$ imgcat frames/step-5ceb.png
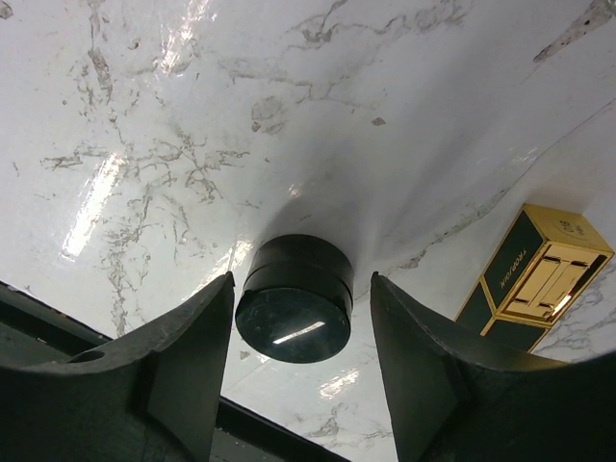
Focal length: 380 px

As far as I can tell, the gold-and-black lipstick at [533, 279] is 13.1 centimetres from the camera.
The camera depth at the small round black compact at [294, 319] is 14.0 centimetres.
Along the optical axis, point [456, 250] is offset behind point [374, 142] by 2.2 centimetres.
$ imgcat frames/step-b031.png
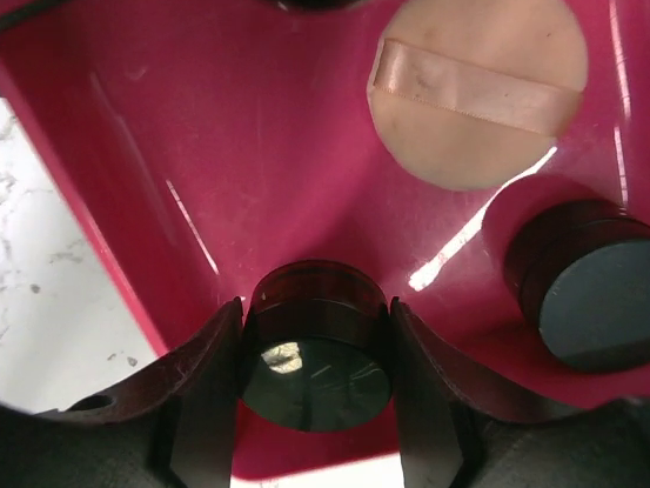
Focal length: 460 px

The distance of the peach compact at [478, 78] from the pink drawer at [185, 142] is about 9.0 centimetres.
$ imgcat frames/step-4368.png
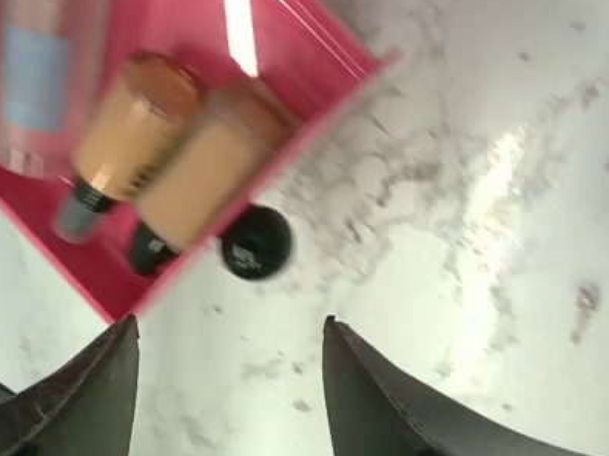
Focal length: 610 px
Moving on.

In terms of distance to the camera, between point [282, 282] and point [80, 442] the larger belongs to point [282, 282].
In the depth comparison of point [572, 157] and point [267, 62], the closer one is point [267, 62].
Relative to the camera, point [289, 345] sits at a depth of 38.1 centimetres.
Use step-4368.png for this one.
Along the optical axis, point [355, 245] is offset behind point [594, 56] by 7.8 centimetres.
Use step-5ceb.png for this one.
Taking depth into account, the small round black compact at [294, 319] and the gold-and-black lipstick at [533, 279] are 8.6 centimetres apart.
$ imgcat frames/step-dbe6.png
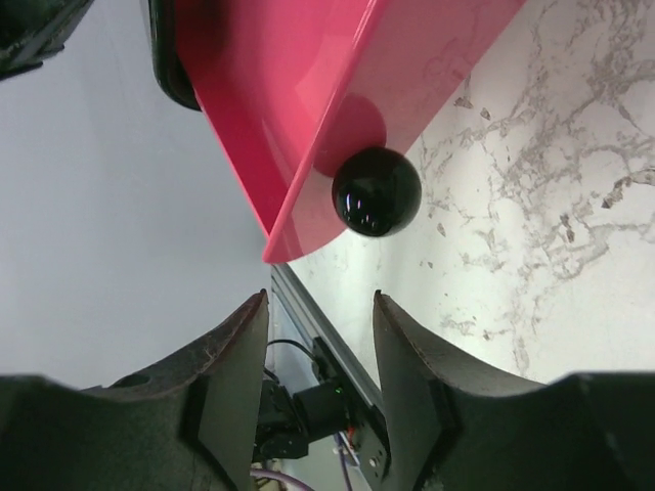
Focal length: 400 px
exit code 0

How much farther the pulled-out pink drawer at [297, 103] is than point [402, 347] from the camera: 11.1 centimetres.
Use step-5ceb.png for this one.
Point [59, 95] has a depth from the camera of 13.4 centimetres.
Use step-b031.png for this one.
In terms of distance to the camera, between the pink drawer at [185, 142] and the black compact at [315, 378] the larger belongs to the pink drawer.
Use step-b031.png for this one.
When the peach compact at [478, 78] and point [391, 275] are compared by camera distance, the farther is point [391, 275].
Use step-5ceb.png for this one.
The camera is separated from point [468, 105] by 12.0 centimetres.
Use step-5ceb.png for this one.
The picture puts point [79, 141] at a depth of 14.4 centimetres.
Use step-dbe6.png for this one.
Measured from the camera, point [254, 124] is 23.4 centimetres away.
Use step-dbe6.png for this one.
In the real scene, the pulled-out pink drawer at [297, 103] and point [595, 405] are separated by 19.7 centimetres, point to point.
